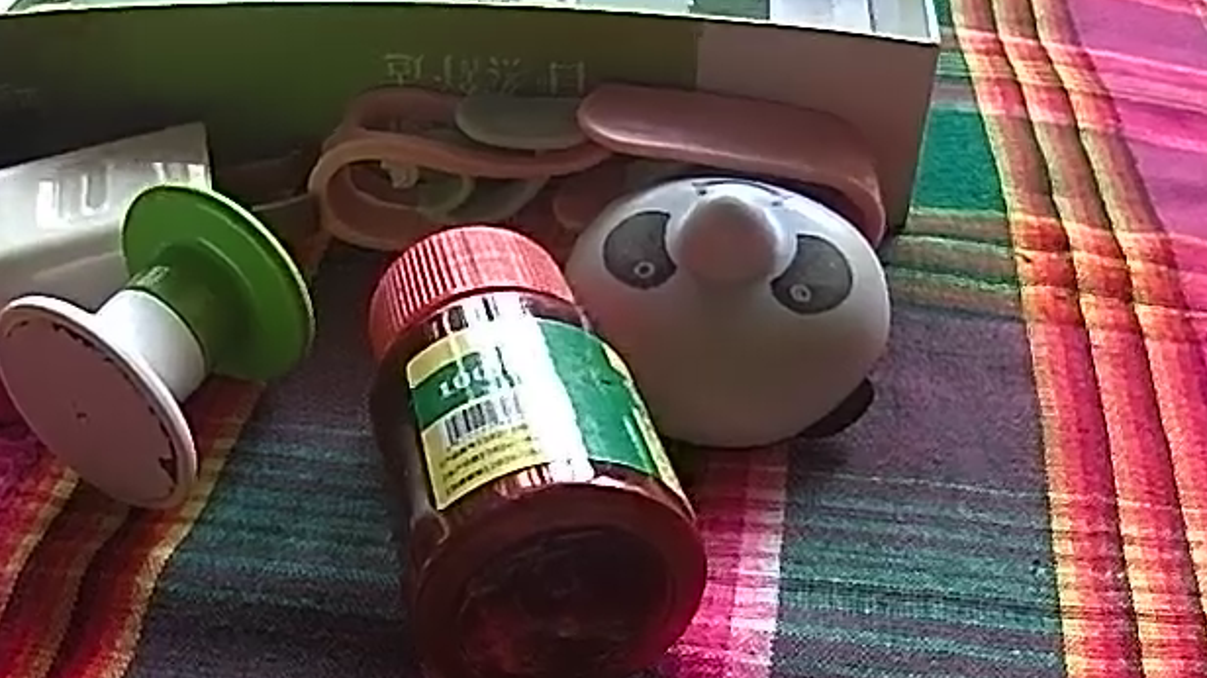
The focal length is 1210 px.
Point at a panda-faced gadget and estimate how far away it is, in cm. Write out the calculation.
Pixel: (725, 328)
Opposite edges: (662, 180), (826, 422)
Apparent size = sqrt((826 - 662)^2 + (422 - 180)^2) = 292 px
Physical size: about 4.2 cm
Depth = focal length * physical size / apparent size = 1210 * 4.2 / 292 = 17.4 cm
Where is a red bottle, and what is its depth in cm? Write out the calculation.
Pixel: (530, 455)
Opposite edges: (388, 485), (660, 434)
Apparent size = sqrt((660 - 388)^2 + (485 - 434)^2) = 277 px
Physical size: about 2.9 cm
Depth = focal length * physical size / apparent size = 1210 * 2.9 / 277 = 12.7 cm
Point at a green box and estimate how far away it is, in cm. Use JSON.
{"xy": [343, 53], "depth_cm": 18.7}
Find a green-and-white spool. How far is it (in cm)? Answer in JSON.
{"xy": [169, 349], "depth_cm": 14.9}
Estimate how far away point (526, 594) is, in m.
0.12
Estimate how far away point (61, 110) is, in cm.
20.2
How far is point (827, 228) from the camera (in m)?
0.16
